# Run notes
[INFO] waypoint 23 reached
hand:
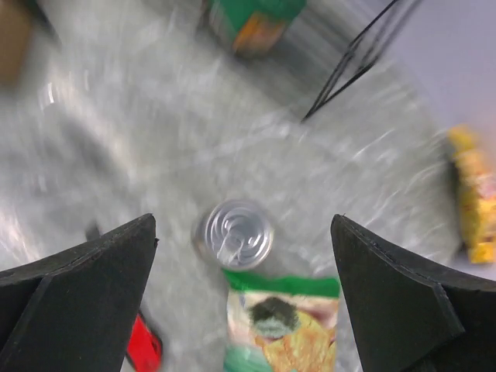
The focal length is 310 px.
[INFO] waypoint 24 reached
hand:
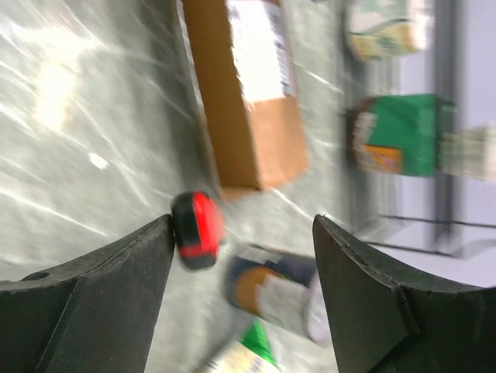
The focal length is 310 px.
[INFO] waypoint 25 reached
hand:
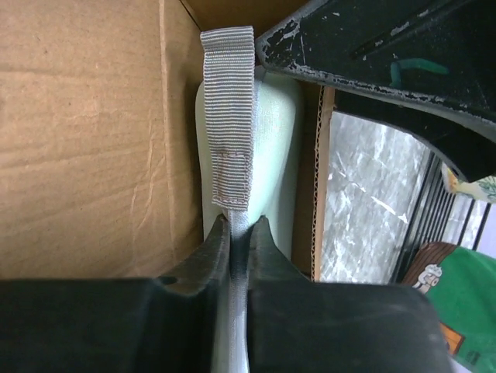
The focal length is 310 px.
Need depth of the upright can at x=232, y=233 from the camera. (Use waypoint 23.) about 31.2 centimetres
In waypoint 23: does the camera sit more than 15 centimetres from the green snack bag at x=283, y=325 yes
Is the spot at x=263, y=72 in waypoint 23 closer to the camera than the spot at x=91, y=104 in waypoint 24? no
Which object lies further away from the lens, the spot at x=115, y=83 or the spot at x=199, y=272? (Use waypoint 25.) the spot at x=115, y=83
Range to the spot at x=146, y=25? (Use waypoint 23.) about 43.4 centimetres
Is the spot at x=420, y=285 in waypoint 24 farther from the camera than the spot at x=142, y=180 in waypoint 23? no
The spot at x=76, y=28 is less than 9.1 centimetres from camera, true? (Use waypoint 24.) no
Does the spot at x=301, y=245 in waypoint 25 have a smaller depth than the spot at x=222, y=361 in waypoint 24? yes
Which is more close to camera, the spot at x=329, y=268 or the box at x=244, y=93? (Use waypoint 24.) the spot at x=329, y=268
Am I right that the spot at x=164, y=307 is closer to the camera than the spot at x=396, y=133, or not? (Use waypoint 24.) yes
